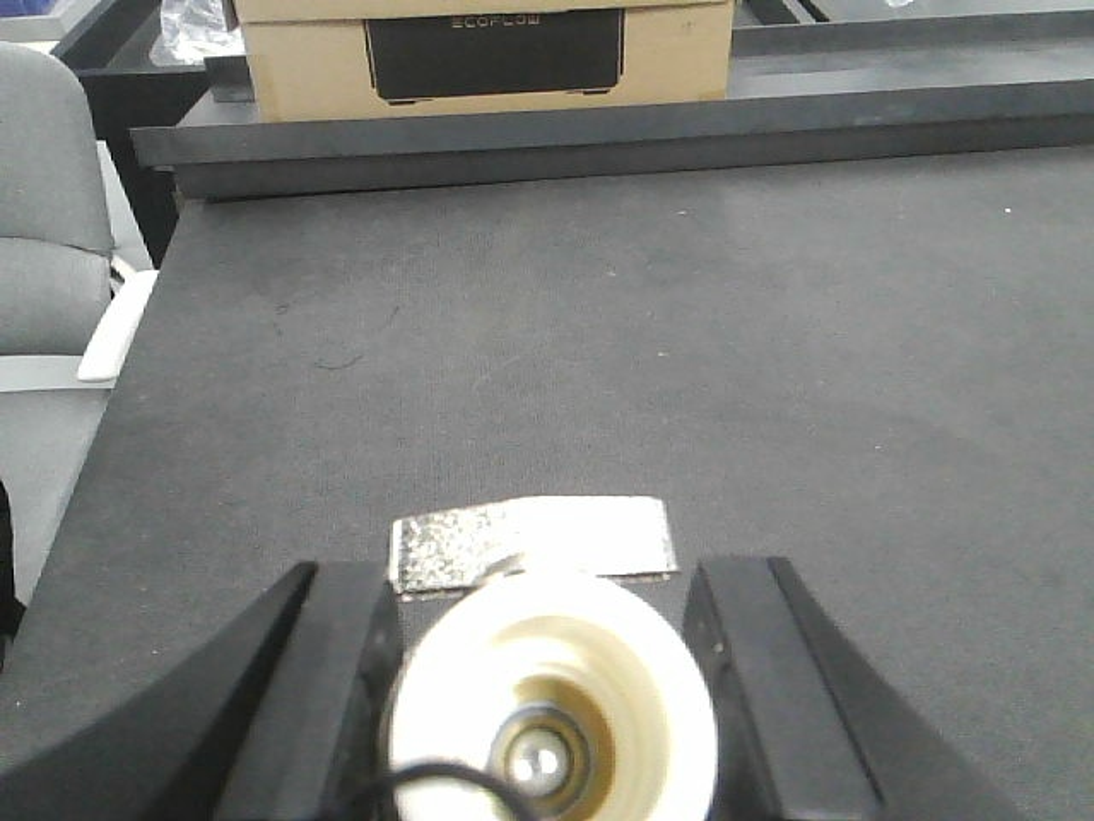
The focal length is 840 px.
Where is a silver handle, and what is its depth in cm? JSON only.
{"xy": [529, 537], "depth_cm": 13.9}
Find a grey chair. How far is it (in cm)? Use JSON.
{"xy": [43, 207], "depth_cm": 105.7}
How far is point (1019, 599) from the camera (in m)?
0.512
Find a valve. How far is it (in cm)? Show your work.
Position in the image: (547, 686)
Opposite edges: (392, 695), (708, 695)
Size in pixels = 708 - 392 = 316 px
True size ≈ 3.5 cm
Distance = focal length · true size / size in pixels = 840 · 3.5 / 316 = 9.3 cm
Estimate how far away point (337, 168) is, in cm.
86.1
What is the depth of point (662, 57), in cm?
84.8
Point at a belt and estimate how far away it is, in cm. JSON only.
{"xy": [599, 537], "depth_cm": 14.3}
